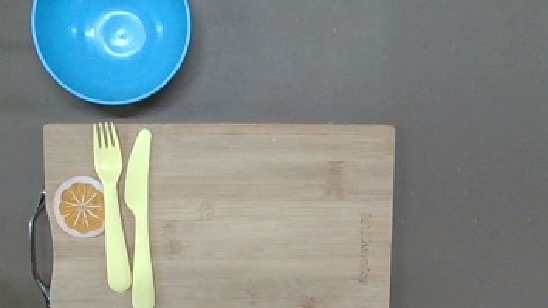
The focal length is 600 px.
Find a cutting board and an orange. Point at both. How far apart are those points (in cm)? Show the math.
Cutting board: at (271, 228), depth ~ 57.0 cm
Orange: at (78, 200), depth ~ 55.5 cm
Gap across the image ~ 18.2 cm
Depth gap = 57.0 - 55.5 = 1.5 cm
Distance = sqrt(gap across the image**2 + depth gap**2) = sqrt(18.2**2 + 1.5**2) = 18.3 cm
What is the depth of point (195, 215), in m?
0.566
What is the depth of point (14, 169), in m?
0.567
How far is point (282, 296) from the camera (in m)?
0.579
